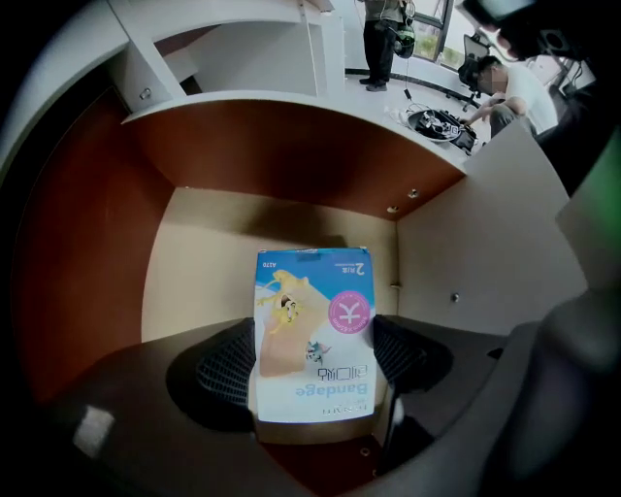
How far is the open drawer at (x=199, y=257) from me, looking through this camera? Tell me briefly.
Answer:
The open drawer at (x=199, y=257) sits 0.134 m from the camera.
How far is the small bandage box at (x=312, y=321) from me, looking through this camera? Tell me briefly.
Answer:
The small bandage box at (x=312, y=321) sits 0.082 m from the camera.
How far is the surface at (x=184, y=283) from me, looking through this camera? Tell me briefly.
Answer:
The surface at (x=184, y=283) sits 0.126 m from the camera.
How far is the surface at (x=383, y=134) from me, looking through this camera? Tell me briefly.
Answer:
The surface at (x=383, y=134) sits 0.071 m from the camera.
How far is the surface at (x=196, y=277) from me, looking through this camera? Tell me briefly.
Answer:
The surface at (x=196, y=277) sits 0.130 m from the camera.
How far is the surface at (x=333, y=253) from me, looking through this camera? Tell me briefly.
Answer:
The surface at (x=333, y=253) sits 0.095 m from the camera.
